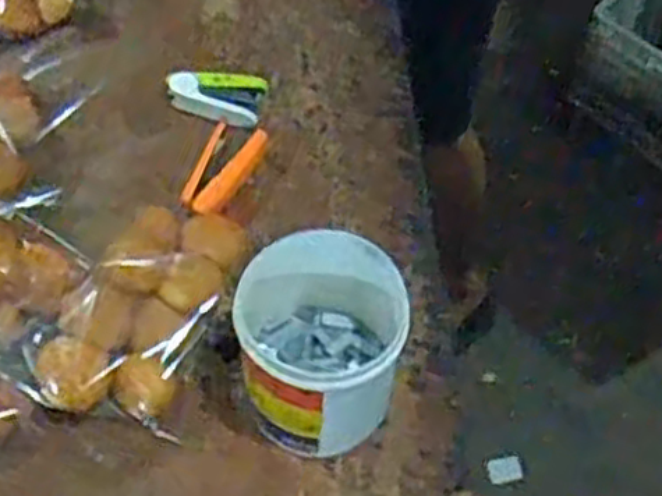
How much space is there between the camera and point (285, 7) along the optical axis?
0.935 meters

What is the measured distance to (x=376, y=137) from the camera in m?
0.853

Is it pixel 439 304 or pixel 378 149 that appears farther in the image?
pixel 378 149

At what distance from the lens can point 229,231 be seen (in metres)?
0.758

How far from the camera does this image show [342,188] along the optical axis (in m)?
0.816

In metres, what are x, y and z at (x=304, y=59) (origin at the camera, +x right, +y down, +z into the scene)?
(-0.025, -0.178, 0.890)

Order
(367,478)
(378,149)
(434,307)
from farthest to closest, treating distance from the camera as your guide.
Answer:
(378,149) → (434,307) → (367,478)

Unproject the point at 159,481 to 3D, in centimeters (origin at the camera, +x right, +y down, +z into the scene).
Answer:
(-12.0, 16.3, 65.9)

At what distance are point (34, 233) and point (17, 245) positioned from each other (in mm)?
16

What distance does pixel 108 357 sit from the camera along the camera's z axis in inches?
26.53

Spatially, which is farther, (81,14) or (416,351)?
(81,14)

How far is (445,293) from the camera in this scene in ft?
2.474

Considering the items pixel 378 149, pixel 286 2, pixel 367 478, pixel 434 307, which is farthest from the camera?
pixel 286 2

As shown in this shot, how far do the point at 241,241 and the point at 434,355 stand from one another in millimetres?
178

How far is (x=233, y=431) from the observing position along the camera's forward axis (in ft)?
2.237

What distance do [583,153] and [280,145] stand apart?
258 millimetres

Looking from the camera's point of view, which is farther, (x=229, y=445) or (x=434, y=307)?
(x=434, y=307)

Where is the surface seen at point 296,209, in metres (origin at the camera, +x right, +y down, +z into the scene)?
(-0.029, -0.032, 0.797)

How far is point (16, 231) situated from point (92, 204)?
10.2 centimetres

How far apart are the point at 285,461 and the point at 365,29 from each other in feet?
1.441

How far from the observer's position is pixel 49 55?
88.3 cm

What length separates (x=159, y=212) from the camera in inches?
29.69

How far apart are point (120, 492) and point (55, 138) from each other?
338 millimetres
